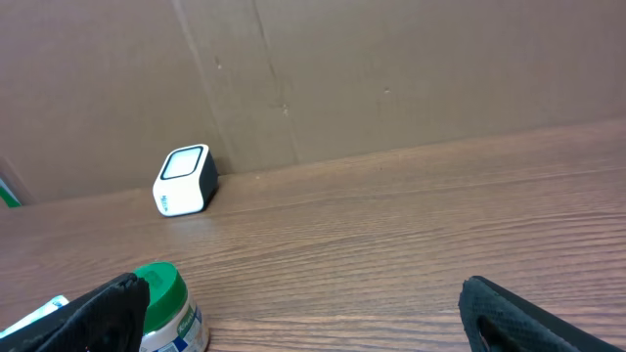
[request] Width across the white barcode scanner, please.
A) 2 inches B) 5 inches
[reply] B) 5 inches
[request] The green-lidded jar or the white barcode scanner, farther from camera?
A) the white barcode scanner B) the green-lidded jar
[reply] A) the white barcode scanner
